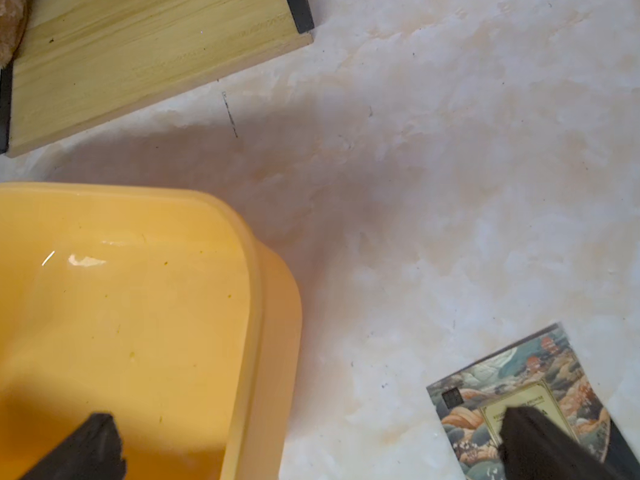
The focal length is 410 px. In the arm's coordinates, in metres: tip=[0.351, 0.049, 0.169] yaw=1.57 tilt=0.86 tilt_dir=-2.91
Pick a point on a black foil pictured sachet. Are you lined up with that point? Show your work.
Black foil pictured sachet: pixel (535, 375)
Spot straight below the gripper: (379, 407)
Gap right in the picture: about 0.085 m
Gap up in the picture: about 0.017 m
Picture right, in the arm's axes = (cos(yaw), sin(yaw)) = (cos(1.57), sin(1.57)) = (0.001, 1.000)
Picture up, in the arm's axes = (-sin(yaw), cos(yaw)) = (-1.000, 0.001)
Move = gap right * picture right + gap up * picture up = 0.085 * (0.001, 1.000) + 0.017 * (-1.000, 0.001) = (-0.017, 0.085) m
Goal = tip + move = (0.351, 0.049) + (-0.017, 0.085) = (0.334, 0.134) m
Length of the move = sqrt((-0.017)^2 + 0.085^2) = 0.087 m
Lined up (within 0.02 m)? 0.087 >= 0.02, so no
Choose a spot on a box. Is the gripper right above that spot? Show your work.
Box: pixel (112, 306)
Spot straight below the gripper: (379, 407)
Gap right in the picture: about -0.177 m
Gap up in the picture: about 0.057 m
Picture right, in the arm's axes = (cos(yaw), sin(yaw)) = (cos(1.57), sin(1.57)) = (0.001, 1.000)
Picture up, in the arm's axes = (-sin(yaw), cos(yaw)) = (-1.000, 0.001)
Move = gap right * picture right + gap up * picture up = -0.177 * (0.001, 1.000) + 0.057 * (-1.000, 0.001) = (-0.057, -0.177) m
Goal = tip + move = (0.351, 0.049) + (-0.057, -0.177) = (0.294, -0.128) m
Length of the move = sqrt((-0.057)^2 + (-0.177)^2) = 0.186 m
Lined up (within 0.02 m)? 0.186 >= 0.02, so no
